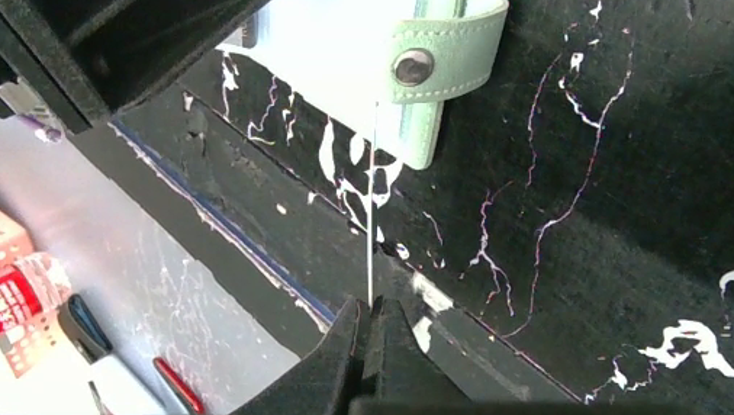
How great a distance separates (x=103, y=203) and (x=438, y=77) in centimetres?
39.5

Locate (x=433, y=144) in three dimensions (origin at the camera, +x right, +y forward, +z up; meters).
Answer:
(0.021, 0.198, 0.020)

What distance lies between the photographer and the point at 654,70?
14.1cm

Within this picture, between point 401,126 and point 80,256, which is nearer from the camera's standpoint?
point 401,126

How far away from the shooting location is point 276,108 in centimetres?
26.0

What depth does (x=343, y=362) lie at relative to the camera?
0.324 ft

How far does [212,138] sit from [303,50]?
11.3 cm

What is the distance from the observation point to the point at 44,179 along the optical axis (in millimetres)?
588

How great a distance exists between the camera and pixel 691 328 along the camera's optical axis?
0.161m

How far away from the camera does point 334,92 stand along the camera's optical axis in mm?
220

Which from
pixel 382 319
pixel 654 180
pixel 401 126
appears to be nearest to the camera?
pixel 382 319

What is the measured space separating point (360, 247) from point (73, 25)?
5.91 inches

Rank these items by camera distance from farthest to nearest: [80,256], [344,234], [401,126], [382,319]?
[80,256] > [344,234] > [401,126] > [382,319]

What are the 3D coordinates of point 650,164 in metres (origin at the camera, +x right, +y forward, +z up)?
(0.070, 0.151, 0.011)

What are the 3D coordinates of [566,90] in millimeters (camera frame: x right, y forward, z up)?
(52, 160, 30)

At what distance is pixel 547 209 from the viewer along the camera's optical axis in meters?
0.180

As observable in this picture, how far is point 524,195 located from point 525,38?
0.046 meters

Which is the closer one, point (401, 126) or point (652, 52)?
point (652, 52)

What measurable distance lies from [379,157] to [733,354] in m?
0.128

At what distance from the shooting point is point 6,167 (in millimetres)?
677

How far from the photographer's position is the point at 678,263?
0.156m

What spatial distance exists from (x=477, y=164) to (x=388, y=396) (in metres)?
0.120

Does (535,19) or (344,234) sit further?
(344,234)
